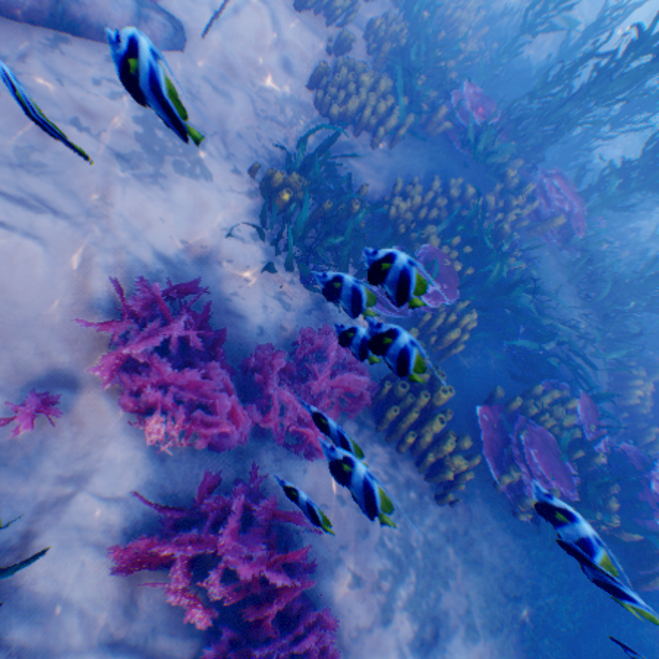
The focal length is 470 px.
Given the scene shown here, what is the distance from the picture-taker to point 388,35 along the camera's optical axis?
8.93m

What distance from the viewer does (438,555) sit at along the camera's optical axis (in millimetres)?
5488

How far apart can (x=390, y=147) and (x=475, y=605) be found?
22.9 ft

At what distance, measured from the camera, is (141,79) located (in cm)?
236

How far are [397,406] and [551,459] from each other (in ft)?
7.10

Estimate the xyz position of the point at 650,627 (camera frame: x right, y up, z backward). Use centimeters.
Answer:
(392, -361, -635)

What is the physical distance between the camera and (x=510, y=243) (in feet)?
27.0

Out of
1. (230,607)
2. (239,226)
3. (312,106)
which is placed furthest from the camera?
(312,106)

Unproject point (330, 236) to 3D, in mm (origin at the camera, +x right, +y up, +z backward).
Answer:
(-1, 1425, -6981)

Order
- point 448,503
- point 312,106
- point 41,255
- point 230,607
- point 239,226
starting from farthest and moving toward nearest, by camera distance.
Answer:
point 312,106 > point 239,226 > point 448,503 > point 41,255 > point 230,607

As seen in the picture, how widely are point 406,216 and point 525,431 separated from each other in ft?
11.9

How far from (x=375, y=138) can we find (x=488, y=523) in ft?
20.2

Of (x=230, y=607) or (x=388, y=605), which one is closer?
(x=230, y=607)

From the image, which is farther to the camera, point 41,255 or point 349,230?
point 349,230

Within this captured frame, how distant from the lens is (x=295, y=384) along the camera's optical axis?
17.9 ft

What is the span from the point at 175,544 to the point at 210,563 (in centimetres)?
48

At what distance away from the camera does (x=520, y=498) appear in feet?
20.5

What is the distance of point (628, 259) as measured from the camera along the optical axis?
36.6 feet

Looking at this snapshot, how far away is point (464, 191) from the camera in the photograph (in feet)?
26.8

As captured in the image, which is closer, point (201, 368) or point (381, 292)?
point (201, 368)

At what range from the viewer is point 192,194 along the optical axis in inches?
236

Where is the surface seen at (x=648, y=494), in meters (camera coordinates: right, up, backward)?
(4.47, -2.28, -7.14)

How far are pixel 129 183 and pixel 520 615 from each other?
6706mm
